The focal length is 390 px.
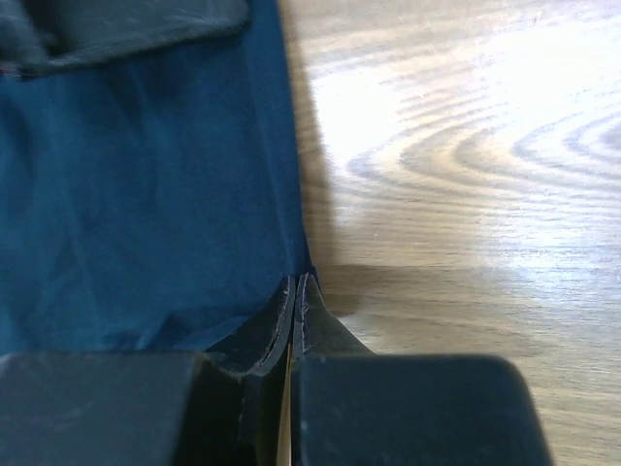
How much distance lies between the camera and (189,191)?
188 mm

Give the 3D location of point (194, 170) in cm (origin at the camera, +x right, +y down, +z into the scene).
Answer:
(-5.7, -3.2, 18.5)

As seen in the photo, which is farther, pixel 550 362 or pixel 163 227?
pixel 163 227

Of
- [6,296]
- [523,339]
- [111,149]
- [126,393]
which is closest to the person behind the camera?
[126,393]

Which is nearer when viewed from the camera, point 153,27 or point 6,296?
point 153,27

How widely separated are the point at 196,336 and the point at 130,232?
0.066 metres

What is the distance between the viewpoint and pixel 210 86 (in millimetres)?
173

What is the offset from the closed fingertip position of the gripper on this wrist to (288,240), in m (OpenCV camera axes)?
(-0.005, -0.017, 0.023)

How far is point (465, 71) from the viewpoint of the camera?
0.449ft

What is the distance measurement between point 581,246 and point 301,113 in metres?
0.118

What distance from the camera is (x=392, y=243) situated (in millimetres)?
159

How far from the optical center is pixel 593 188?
13.0 cm

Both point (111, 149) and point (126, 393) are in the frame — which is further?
point (111, 149)

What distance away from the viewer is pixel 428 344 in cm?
16.2

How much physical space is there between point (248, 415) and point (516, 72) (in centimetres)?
13.8

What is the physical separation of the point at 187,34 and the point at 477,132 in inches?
4.32

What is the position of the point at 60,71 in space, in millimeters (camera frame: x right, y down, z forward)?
(-74, -48, 112)

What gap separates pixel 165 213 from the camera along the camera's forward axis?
19.6cm

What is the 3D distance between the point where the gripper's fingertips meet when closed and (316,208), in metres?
0.037

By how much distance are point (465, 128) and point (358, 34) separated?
55mm

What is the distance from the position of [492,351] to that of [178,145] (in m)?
0.168

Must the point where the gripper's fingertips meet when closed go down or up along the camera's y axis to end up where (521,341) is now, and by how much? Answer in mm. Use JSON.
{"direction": "down", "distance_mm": 22}

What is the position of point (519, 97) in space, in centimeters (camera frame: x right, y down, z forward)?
(7.2, -4.8, 13.2)

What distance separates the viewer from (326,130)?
0.524ft

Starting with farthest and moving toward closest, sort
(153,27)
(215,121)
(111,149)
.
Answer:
(111,149), (215,121), (153,27)

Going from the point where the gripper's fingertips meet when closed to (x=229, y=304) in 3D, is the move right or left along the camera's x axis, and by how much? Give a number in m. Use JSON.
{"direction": "left", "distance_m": 0.036}

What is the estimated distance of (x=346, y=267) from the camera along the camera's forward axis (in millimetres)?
169
